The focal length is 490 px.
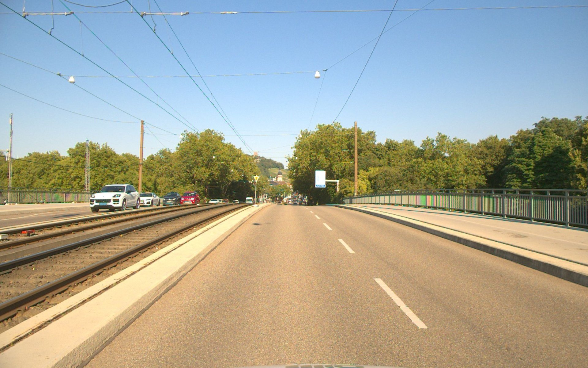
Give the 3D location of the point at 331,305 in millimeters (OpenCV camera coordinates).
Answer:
(421, 1520, 6363)

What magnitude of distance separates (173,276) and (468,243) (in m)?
8.59

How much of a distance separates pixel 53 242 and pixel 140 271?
4.79 m

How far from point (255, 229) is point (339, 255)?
19.8 feet

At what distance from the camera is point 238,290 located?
23.4ft

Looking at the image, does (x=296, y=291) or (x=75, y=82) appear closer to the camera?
(x=296, y=291)

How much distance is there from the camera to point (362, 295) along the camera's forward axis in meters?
6.91

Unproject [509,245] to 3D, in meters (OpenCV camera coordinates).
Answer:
(4.92, 1.42, 11.53)

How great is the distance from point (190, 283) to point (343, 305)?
8.27ft

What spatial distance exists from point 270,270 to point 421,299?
2.86m

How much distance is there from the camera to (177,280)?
25.1 ft

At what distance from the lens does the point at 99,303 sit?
217 inches

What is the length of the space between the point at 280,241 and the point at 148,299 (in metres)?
7.07

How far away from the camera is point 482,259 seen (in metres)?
10.4

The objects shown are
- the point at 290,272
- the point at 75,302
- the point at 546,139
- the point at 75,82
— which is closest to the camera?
the point at 75,302

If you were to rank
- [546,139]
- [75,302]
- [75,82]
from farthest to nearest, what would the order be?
[546,139] > [75,82] > [75,302]

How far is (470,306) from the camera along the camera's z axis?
6.37 metres

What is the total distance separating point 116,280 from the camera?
689 cm

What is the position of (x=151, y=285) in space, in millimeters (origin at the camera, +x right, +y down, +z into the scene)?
(-1958, 1322, 6566)

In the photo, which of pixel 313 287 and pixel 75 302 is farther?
pixel 313 287

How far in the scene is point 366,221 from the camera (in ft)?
68.9

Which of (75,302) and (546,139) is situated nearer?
(75,302)

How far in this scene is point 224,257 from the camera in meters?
10.2
